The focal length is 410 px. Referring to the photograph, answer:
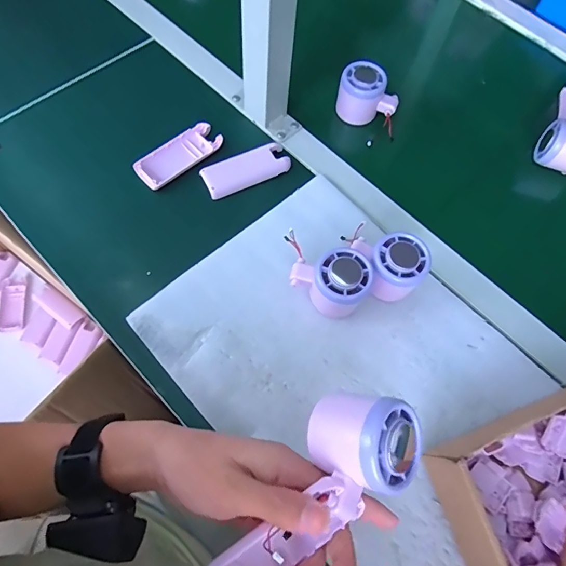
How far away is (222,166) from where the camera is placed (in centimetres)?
48.7

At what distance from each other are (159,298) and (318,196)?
21.4 cm

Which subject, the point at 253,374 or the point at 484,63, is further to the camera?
the point at 484,63

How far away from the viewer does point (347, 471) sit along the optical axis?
0.857 feet

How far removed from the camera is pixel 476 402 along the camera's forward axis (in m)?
0.396

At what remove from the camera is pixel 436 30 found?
0.751 meters

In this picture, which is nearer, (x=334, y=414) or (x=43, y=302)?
(x=334, y=414)

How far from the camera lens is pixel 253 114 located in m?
0.528

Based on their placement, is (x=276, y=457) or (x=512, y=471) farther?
(x=512, y=471)

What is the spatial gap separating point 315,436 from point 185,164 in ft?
1.147

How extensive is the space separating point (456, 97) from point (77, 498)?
929mm

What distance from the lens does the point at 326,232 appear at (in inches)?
18.13

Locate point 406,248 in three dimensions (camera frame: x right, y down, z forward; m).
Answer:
(0.119, -0.033, 0.399)

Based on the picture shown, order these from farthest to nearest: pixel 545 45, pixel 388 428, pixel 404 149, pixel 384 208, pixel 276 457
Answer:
pixel 404 149 → pixel 545 45 → pixel 384 208 → pixel 276 457 → pixel 388 428

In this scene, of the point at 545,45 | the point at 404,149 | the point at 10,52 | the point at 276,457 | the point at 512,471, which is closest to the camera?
the point at 276,457

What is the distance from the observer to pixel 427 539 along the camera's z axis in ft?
1.153

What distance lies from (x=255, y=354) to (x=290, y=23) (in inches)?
13.28

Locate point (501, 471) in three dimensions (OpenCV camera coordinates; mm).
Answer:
(189, 163, 358)

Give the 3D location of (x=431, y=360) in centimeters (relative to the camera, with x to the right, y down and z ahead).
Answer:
(14.9, 7.8, 41.6)

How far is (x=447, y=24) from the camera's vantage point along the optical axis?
730 mm

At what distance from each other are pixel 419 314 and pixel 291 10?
0.334 meters

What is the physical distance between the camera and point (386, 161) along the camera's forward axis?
943mm

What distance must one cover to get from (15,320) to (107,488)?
590mm
